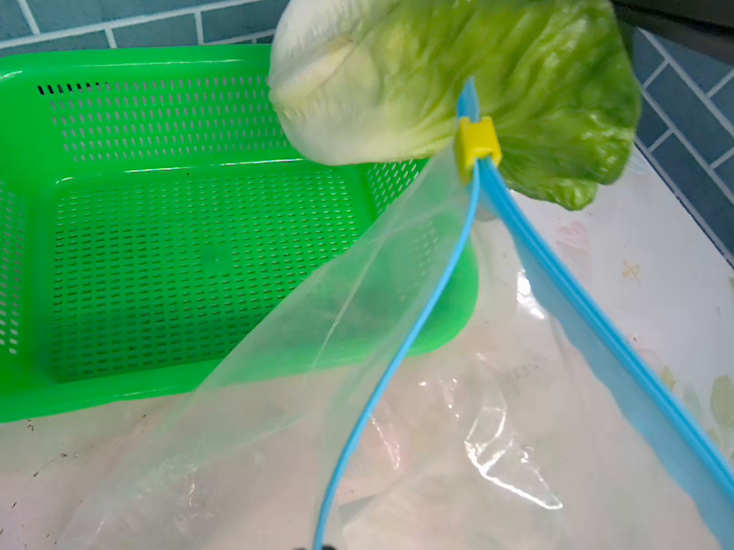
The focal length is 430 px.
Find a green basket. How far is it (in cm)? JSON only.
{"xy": [121, 213], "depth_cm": 39.0}
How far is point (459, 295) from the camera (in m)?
0.293
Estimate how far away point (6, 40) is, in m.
0.387
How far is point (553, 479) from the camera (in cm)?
35.9
